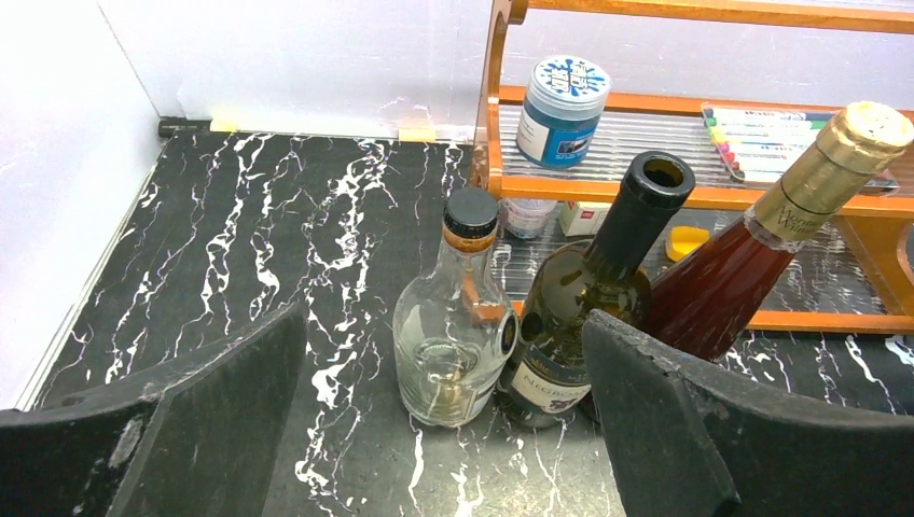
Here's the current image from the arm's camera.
grip width for the blue-lidded jar: 0.061 m.
viewer distance to the dark wine bottle near column 709, row 291: 0.275 m.
the blue-lidded jar depth: 0.361 m.
